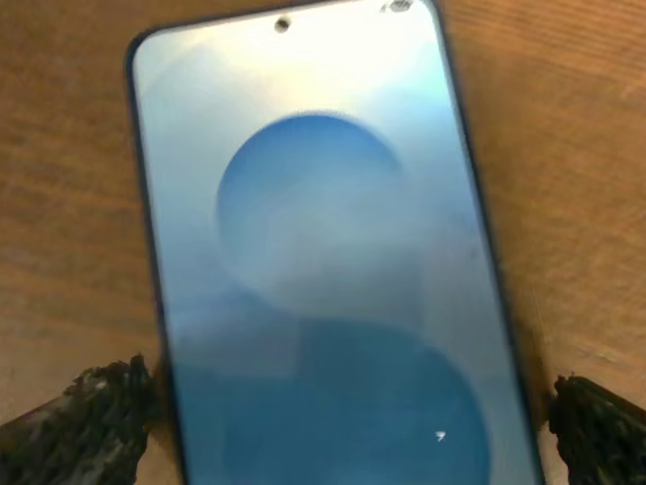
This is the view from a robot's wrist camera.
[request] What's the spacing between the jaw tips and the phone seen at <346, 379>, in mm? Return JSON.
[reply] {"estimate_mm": 5}
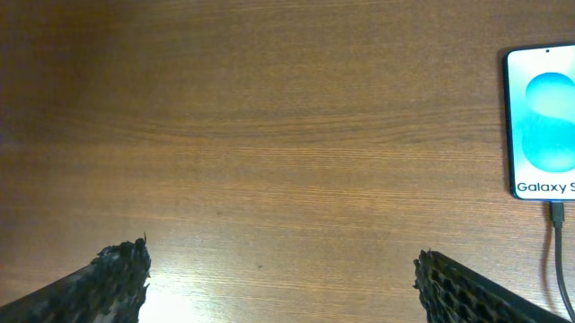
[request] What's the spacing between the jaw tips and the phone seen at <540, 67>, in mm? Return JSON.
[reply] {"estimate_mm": 360}
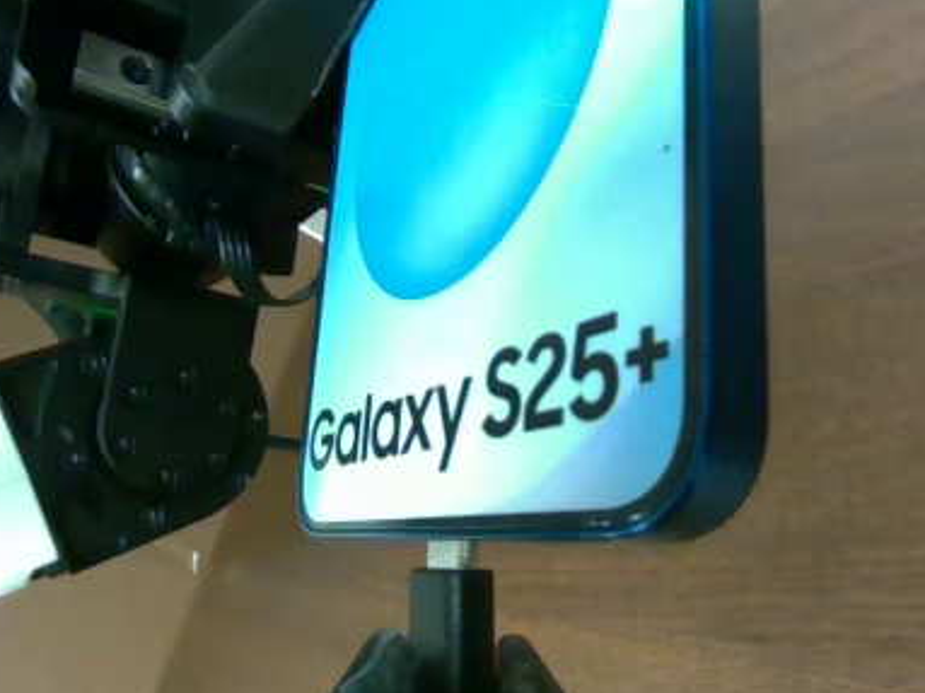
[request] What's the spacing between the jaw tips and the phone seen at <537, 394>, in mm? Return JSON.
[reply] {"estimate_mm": 42}
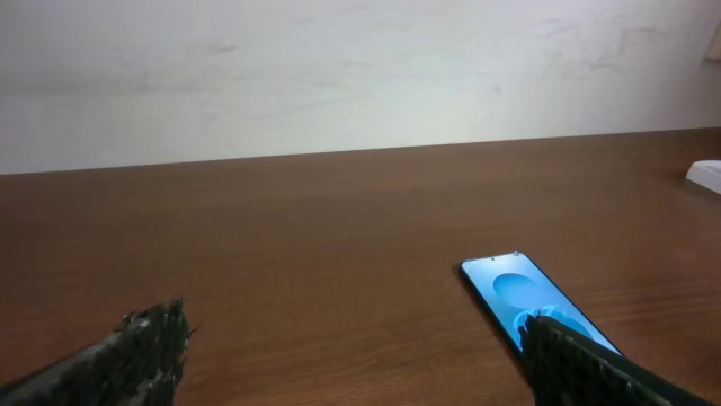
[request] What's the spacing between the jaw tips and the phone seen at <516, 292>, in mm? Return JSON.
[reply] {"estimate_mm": 284}
